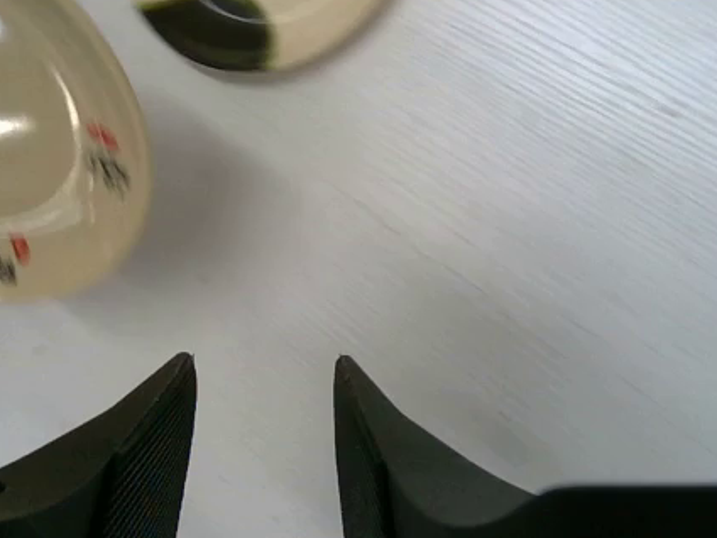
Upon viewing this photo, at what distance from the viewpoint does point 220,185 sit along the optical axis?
1.083 feet

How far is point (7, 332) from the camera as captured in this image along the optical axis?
379 mm

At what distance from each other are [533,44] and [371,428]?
0.756 ft

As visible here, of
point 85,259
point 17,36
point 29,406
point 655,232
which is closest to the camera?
point 17,36

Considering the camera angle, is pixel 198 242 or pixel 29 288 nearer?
pixel 29 288

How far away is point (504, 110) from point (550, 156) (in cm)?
2.7

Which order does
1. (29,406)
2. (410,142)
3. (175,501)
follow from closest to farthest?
(175,501), (410,142), (29,406)

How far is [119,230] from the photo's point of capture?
226 mm

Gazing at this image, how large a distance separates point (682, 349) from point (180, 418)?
0.226 m

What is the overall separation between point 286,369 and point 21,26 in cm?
19.6

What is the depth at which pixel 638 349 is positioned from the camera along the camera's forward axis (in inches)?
11.16

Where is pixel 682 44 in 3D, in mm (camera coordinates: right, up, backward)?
(124, 86, -271)

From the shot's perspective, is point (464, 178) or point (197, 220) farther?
point (197, 220)

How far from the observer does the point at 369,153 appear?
30.8 centimetres

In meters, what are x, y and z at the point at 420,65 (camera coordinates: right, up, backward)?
(0.026, 0.089, -0.298)

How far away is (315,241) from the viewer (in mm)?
319

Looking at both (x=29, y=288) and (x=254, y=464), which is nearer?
(x=29, y=288)

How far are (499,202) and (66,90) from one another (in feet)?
0.589

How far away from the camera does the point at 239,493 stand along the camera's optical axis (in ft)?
1.123

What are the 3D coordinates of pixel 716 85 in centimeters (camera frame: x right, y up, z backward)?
(13.6, 7.0, -26.9)

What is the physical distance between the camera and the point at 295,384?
328 millimetres

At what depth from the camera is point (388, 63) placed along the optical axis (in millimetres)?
302

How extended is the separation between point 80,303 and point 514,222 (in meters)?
0.237
